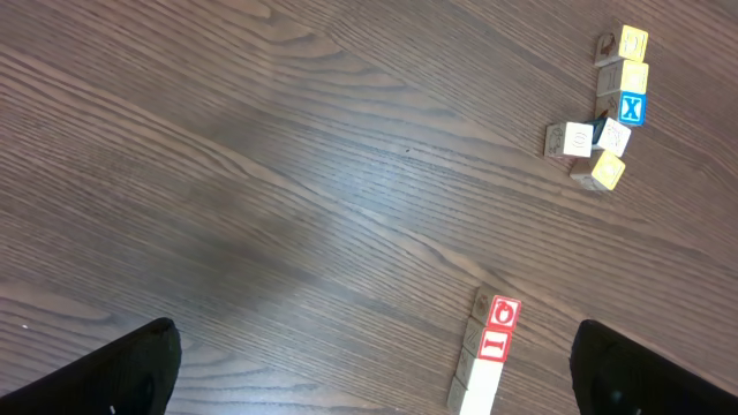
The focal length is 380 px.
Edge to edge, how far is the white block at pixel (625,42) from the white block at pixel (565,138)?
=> 0.074 meters
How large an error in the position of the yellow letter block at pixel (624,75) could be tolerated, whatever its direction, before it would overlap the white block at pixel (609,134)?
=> 0.028 meters
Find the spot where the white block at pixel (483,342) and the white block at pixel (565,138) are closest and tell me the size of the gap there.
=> 0.173 meters
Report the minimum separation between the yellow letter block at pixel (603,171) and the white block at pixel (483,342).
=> 0.166 meters
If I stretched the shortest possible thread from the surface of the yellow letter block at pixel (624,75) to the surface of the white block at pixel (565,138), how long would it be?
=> 0.048 meters
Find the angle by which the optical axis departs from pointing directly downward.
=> 13°
